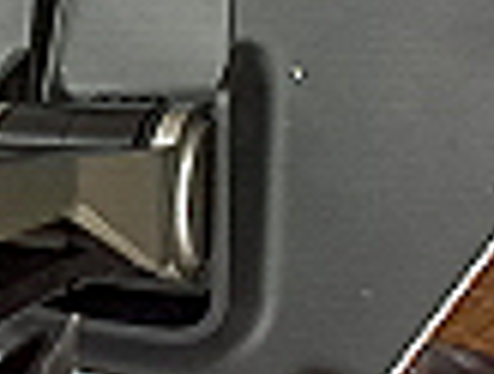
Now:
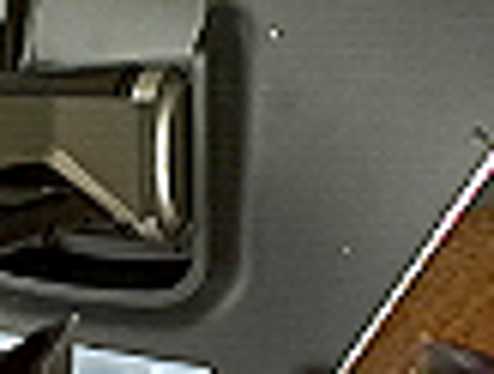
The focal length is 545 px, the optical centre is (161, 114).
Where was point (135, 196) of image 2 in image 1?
[155, 244]
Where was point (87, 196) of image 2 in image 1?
[109, 247]
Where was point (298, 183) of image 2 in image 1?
[320, 227]
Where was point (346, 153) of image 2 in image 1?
[369, 199]
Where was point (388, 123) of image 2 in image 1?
[413, 171]
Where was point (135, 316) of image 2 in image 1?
[158, 348]
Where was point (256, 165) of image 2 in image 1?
[278, 208]
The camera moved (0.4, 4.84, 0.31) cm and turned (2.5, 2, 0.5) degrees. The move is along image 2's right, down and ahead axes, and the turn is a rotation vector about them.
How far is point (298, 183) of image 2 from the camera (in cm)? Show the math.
Same point in image 1: (320, 227)
Lens distortion: small
Without the rotation = (320, 227) rotated by (-2.5, -2, -0.5) degrees = (302, 250)
Parallax in y = 250 − 183 = 67 px
Pixels from centre = 250 − 114 = 136 px
Depth = (focal length × move down − pixels from centre × move ahead) / parallax = (545 × 4.84 − 136 × 0.31) / 67 = (2637.8 − 42.16) / 67 = 2595.64 / 67 = 38.7 cm
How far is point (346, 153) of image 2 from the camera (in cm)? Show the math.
Same point in image 1: (369, 199)
Lens distortion: small
Without the rotation = (369, 199) rotated by (-2.5, -2, -0.5) degrees = (350, 221)
Parallax in y = 221 − 153 = 68 px
Pixels from centre = 221 − 114 = 107 px
Depth = (focal length × move down − pixels from centre × move ahead) / parallax = (545 × 4.84 − 107 × 0.31) / 68 = (2637.8 − 33.17) / 68 = 2604.63 / 68 = 38.3 cm
